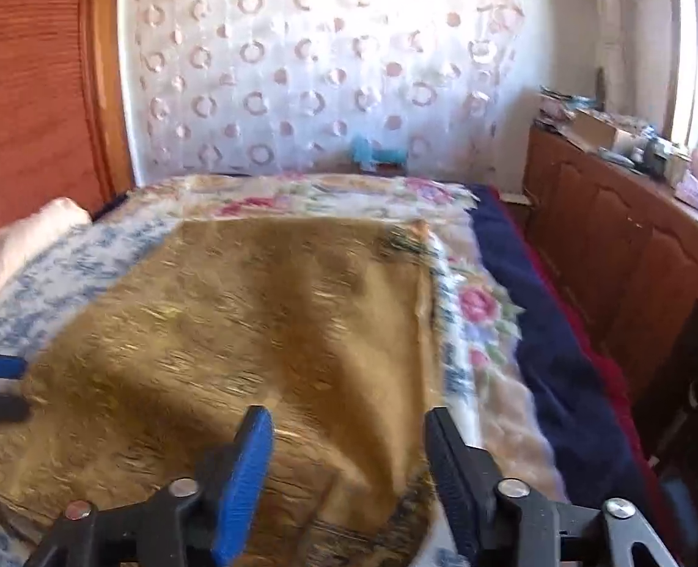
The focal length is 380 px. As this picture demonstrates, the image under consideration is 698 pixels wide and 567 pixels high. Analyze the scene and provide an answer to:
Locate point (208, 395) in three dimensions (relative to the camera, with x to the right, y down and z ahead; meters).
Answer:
(-0.073, 0.056, 0.182)

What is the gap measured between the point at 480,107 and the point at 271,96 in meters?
1.13

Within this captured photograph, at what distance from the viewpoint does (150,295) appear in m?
0.26

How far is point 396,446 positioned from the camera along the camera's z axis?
159 millimetres

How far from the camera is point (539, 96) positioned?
5.832 feet

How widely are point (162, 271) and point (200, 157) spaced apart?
6.832 feet

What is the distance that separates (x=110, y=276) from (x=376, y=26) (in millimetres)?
1925

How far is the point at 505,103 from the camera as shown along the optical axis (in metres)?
1.82

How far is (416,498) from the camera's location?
0.464 ft

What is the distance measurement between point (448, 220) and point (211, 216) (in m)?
0.75

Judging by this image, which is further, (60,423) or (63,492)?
(60,423)

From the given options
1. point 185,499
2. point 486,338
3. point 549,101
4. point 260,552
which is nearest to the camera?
point 185,499

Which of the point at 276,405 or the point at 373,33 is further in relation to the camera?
the point at 373,33

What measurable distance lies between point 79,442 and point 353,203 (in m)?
1.14

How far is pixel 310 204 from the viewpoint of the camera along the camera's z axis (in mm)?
1239

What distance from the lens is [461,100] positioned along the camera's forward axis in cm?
183.3

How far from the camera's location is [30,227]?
16.14 inches

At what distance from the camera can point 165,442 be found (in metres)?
0.17

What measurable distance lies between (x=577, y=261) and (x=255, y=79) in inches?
72.83

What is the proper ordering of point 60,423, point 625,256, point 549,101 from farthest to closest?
point 549,101 > point 625,256 > point 60,423

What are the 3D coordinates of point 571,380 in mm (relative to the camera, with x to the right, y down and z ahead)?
(394, 163, 580)

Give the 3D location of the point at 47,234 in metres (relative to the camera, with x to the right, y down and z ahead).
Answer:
(-0.427, -0.083, 0.419)

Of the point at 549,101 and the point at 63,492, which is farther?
the point at 549,101
